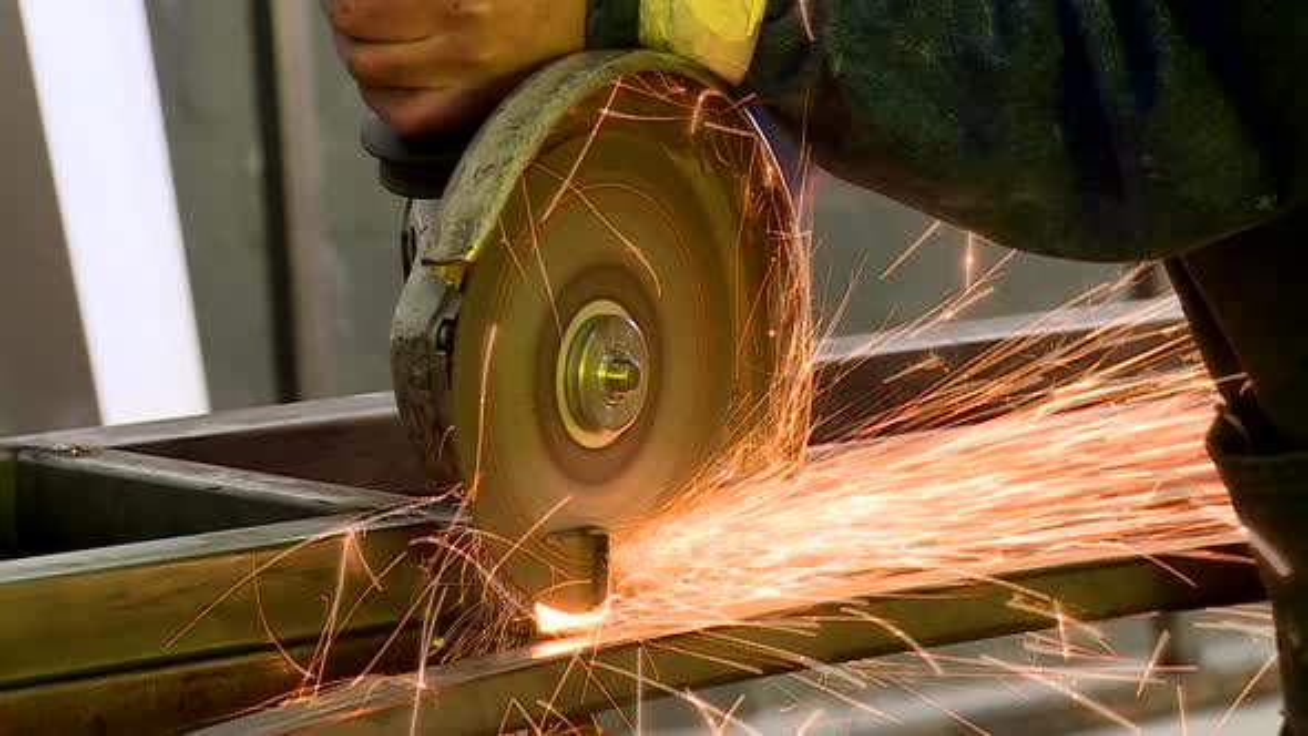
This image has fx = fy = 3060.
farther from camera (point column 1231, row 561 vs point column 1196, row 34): point column 1231, row 561
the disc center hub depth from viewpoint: 1.23 m
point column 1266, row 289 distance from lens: 1.22 m
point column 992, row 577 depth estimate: 1.28 m
